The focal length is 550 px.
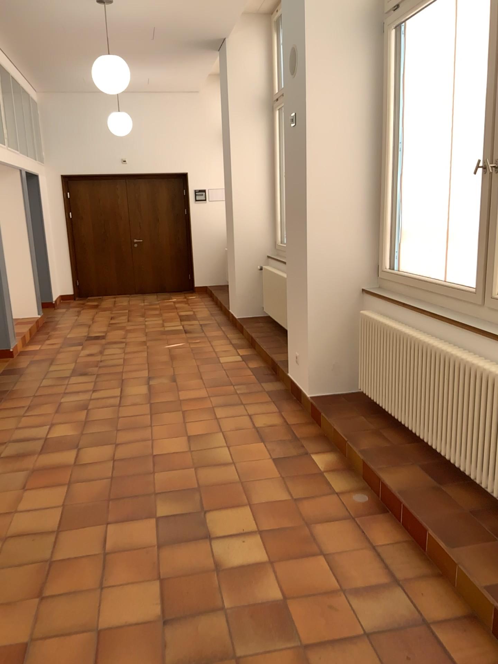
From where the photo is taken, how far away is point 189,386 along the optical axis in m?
4.97

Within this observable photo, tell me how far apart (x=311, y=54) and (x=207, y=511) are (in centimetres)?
308

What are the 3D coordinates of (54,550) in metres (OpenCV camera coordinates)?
(-0.92, 1.07, 2.63)

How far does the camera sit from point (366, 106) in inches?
155

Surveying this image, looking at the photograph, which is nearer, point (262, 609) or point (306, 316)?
point (262, 609)

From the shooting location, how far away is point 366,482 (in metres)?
3.14

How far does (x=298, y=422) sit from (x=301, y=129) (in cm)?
216

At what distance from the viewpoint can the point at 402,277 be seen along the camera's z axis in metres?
3.88

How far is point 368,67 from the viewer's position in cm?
387

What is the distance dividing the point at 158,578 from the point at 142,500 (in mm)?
675

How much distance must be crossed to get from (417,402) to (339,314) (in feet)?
3.75

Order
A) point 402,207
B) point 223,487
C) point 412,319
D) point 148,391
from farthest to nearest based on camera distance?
point 148,391, point 402,207, point 412,319, point 223,487

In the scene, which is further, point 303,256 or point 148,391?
point 148,391

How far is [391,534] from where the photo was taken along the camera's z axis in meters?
2.68

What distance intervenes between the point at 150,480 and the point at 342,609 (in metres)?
1.46

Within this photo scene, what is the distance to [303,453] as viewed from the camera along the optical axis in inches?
141

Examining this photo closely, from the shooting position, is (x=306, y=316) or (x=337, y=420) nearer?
(x=337, y=420)

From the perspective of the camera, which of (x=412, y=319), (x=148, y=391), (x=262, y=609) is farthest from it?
(x=148, y=391)

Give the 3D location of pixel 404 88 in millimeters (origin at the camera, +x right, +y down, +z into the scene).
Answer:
(1122, -1693, 3959)

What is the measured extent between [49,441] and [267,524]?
1851mm

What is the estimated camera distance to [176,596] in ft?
7.53

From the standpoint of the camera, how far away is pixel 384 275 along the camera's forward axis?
4.07 metres

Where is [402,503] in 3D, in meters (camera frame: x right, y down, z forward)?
(0.77, 0.89, 2.76)
